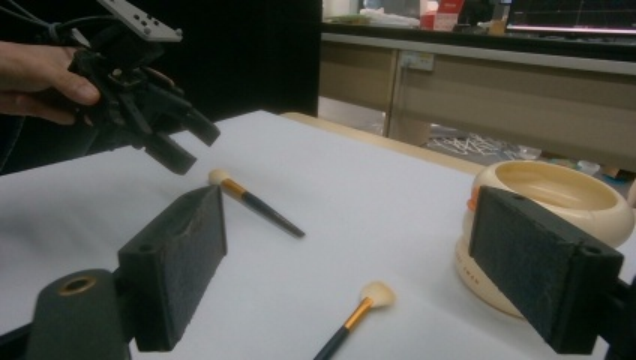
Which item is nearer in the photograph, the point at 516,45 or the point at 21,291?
the point at 21,291

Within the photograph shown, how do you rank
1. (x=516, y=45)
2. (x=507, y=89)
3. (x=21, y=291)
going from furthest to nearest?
(x=507, y=89), (x=516, y=45), (x=21, y=291)

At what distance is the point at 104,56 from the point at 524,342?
0.41m

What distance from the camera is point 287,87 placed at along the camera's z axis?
1554 millimetres

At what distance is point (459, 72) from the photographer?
1.52m

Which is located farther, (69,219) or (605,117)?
(605,117)

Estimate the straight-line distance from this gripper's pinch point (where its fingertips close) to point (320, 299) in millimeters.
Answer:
181

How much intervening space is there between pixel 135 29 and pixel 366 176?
0.32 metres

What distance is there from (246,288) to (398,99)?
1.67 m

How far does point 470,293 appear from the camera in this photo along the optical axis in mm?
276

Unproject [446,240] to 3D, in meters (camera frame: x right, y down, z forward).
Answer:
(0.133, 0.063, 0.338)

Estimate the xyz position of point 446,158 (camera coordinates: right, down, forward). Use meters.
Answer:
(0.224, -0.039, 0.566)

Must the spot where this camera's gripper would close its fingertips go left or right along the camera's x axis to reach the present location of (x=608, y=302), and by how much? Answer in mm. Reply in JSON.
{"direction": "right", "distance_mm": 48}

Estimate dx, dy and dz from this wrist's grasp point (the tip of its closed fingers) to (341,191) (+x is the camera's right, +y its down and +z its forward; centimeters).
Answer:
(2.2, 0.8, 31.3)

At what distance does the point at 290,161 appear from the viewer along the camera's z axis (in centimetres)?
50.3

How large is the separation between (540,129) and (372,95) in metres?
0.85

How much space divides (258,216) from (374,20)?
1.85 metres

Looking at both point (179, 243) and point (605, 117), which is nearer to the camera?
point (179, 243)

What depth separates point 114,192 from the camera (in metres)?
0.41

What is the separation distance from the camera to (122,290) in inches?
2.47

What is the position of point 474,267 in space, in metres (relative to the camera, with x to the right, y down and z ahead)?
(0.128, 0.071, 0.264)

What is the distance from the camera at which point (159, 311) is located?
2.50 inches

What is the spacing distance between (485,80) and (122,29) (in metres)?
1.54

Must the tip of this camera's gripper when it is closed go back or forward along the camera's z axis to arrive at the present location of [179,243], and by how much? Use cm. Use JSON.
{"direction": "back", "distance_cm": 4.4}

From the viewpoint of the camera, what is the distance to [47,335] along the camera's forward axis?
48mm

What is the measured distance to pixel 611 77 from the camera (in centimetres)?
115.3

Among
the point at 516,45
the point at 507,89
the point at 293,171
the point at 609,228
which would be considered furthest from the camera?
the point at 507,89
